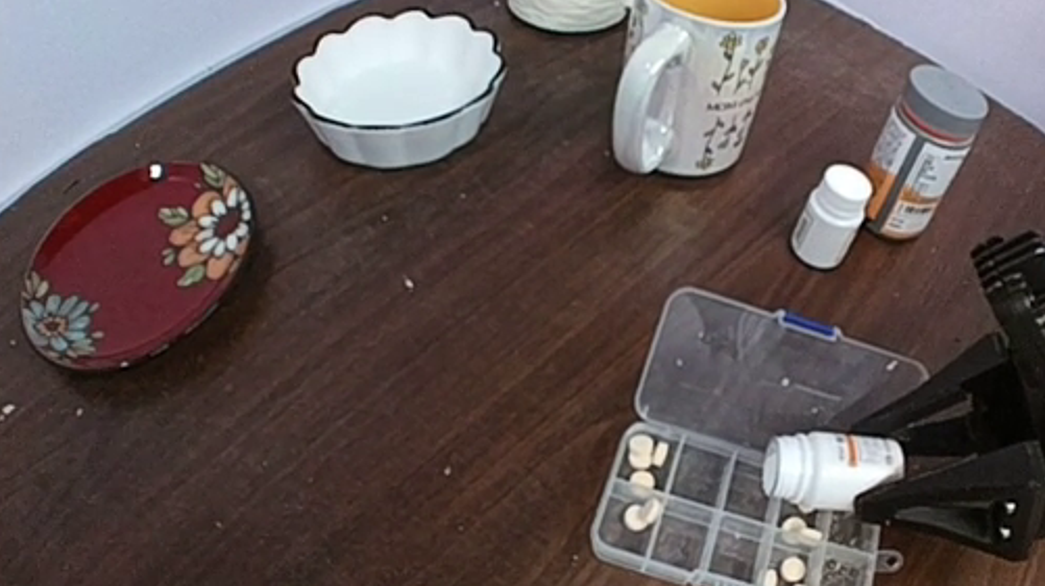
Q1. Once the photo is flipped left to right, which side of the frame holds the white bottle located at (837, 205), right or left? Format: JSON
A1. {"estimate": "left"}

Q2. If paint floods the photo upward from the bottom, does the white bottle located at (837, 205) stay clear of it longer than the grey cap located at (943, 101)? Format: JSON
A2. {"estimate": "no"}

